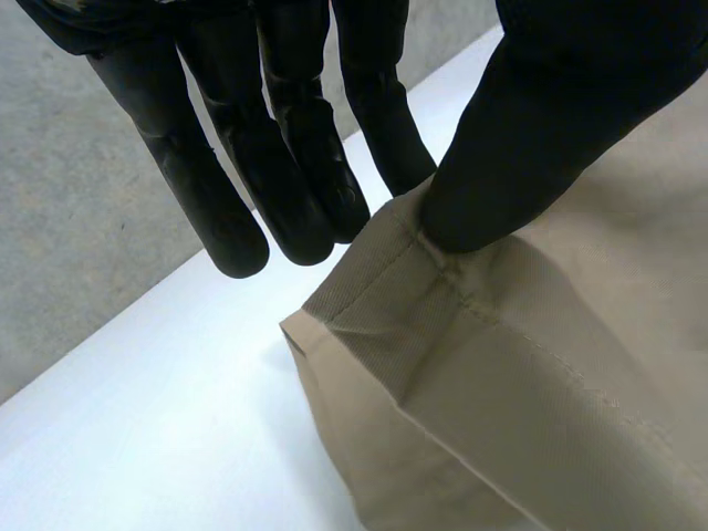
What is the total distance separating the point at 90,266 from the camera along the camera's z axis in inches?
24.64

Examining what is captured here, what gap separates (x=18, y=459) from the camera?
19.29 inches

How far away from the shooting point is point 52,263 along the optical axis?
601mm

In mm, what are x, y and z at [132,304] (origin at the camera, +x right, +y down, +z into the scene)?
(-341, 55, 661)

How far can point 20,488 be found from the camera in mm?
452

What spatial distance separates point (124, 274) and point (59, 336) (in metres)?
0.125

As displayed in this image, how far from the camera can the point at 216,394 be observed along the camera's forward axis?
44.4 cm

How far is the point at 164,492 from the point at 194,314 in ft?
0.804

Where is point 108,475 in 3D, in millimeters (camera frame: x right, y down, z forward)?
(-237, 199, 414)

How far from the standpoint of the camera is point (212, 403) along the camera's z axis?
437 mm

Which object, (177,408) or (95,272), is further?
(95,272)

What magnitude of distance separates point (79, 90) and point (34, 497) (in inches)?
19.04

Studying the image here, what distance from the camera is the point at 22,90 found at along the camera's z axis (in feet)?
1.756

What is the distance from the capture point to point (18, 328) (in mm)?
600

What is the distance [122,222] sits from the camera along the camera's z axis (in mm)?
633

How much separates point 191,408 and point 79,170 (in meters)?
0.377

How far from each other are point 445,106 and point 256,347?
18.20 inches

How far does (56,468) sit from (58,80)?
0.467 metres

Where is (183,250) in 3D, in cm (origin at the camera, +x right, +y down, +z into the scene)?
(-27.3, -3.0, 68.8)
